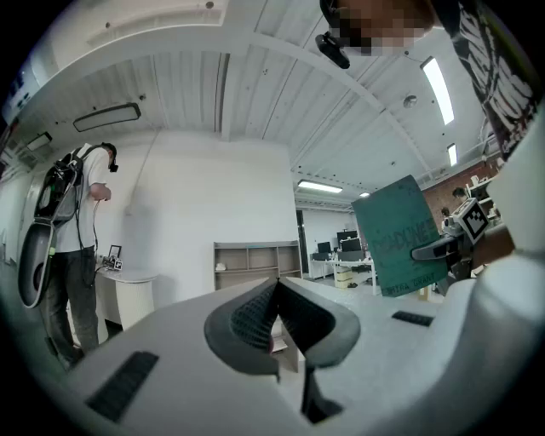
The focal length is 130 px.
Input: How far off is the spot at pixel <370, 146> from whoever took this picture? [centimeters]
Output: Around 193.2cm.
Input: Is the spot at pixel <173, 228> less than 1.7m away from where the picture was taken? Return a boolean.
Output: True
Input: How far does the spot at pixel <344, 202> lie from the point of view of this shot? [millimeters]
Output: Maybe 4340mm.
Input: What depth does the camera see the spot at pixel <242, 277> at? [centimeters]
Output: Close to 121.7cm.
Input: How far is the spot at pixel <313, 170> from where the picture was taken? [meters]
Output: Maybe 2.782m.
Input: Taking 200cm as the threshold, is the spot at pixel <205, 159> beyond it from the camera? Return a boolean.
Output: False
